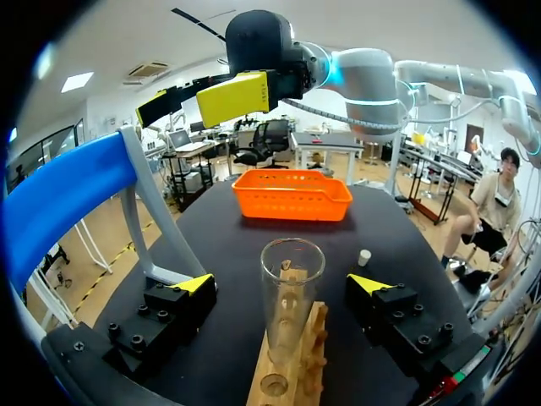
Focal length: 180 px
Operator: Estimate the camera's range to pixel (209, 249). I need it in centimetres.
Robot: Close to 36.1 centimetres.
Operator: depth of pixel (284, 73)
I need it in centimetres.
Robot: Approximately 10.1 centimetres.
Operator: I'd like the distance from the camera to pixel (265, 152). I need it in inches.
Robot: It's roughly 93.4 inches from the lens.
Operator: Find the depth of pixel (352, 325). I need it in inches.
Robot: 8.1 inches from the camera.
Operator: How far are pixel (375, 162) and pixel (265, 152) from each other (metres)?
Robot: Just about 3.170 metres.
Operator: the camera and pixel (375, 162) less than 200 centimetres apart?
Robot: no
